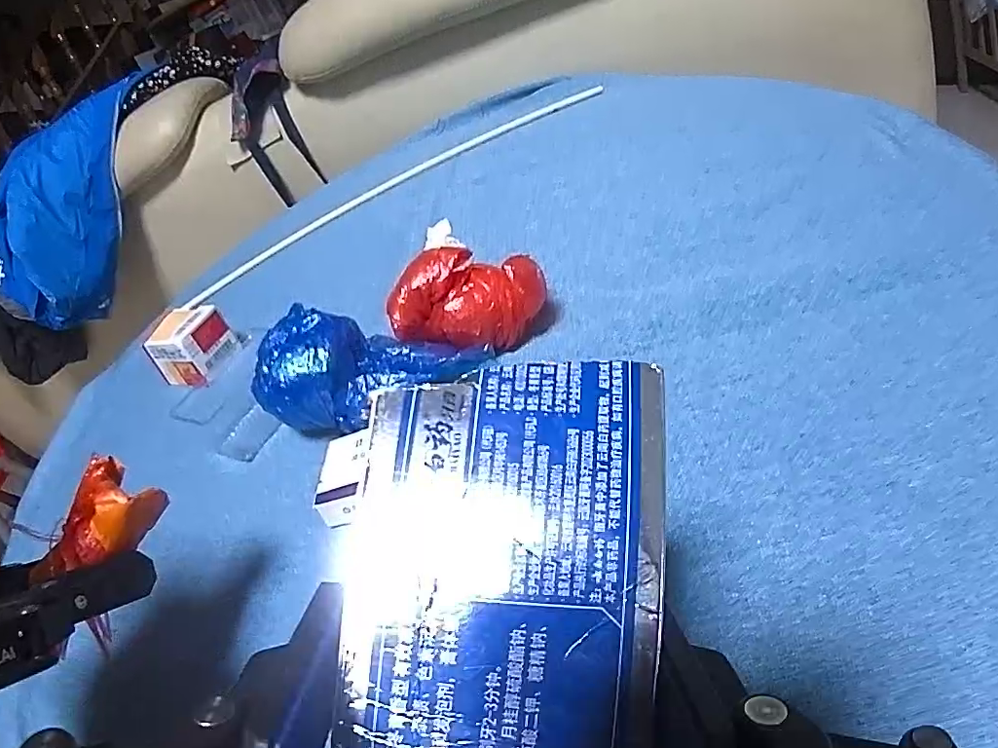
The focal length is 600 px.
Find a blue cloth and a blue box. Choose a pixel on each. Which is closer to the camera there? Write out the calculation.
Blue cloth: at (51, 221), depth ≈ 75.8 cm
Blue box: at (499, 559), depth ≈ 9.8 cm
Compare the depths: 9.8 < 75.8
Answer: blue box
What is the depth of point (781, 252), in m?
0.293
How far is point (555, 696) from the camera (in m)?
0.090
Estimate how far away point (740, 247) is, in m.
0.309
